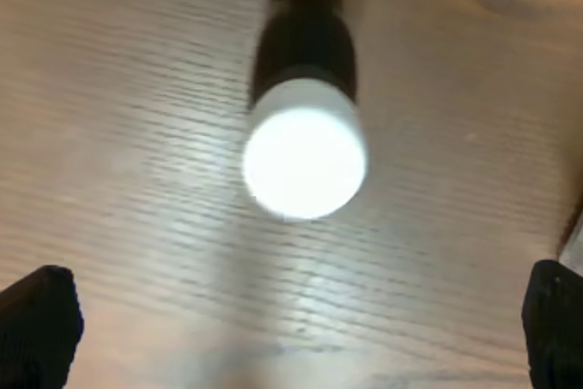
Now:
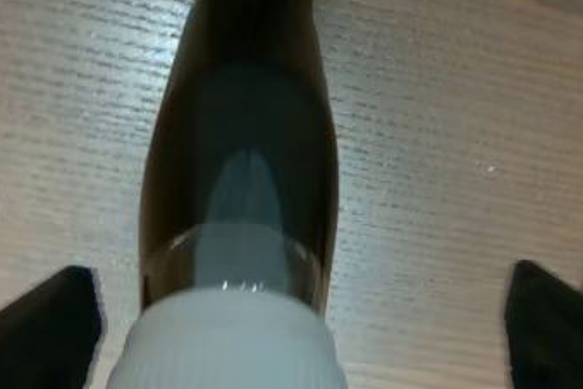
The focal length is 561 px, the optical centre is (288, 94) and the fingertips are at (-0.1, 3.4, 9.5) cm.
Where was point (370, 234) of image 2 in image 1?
[389, 193]
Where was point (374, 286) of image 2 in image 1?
[393, 240]
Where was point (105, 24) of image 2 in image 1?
[210, 27]
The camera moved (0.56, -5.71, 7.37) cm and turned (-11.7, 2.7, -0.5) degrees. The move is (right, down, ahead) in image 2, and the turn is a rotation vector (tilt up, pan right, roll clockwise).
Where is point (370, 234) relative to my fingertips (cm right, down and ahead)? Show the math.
Match in image 1: (389, 193)
Lens distortion: small
Without the rotation = (389, 193) rotated by (11.7, -2.7, 0.5) degrees = (360, 78)
Parallax in y = 78 − 234 = -156 px
Pixels from centre = 78 − 94 = -16 px
Depth = (focal length × move down − pixels from centre × move ahead) / parallax = (561 × (-5.71) − (-16) × 7.37) / (-156) = (-3203.31 − (-117.92)) / (-156) = -3085.39 / (-156) = 19.8 cm
Right of the camera = (x − centre x) × depth / focal length = (370 − 288) × 19.8 / 561 = 2.9 cm
Down from the camera = (y − centre y) × depth / focal length = (234 − 94) × 19.8 / 561 = 4.9 cm
Offset = (right, down, depth) − fingertips = (2.9, 4.9, 19.8) − (-0.1, 3.4, 9.5) = (3.0, 1.5, 10.3) cm
Is that point where the fingertips would close? no
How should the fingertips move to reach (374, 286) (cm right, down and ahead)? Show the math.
Match in image 1: (393, 240)
Lens distortion: small
Without the rotation = (393, 240) rotated by (11.7, -2.7, 0.5) degrees = (362, 122)
Parallax in y = 122 − 286 = -164 px
Pixels from centre = 122 − 94 = 28 px
Depth = (focal length × move down − pixels from centre × move ahead) / parallax = (561 × (-5.71) − 28 × 7.37) / (-164) = (-3203.31 − 206.36) / (-164) = -3409.67 / (-164) = 20.8 cm
Right of the camera = (x − centre x) × depth / focal length = (374 − 288) × 20.8 / 561 = 3.2 cm
Down from the camera = (y − centre y) × depth / focal length = (286 − 94) × 20.8 / 561 = 7.1 cm
Offset = (right, down, depth) − fingertips = (3.2, 7.1, 20.8) − (-0.1, 3.4, 9.5) = (3.3, 3.7, 11.3) cm
Is that point where the fingertips would close? no
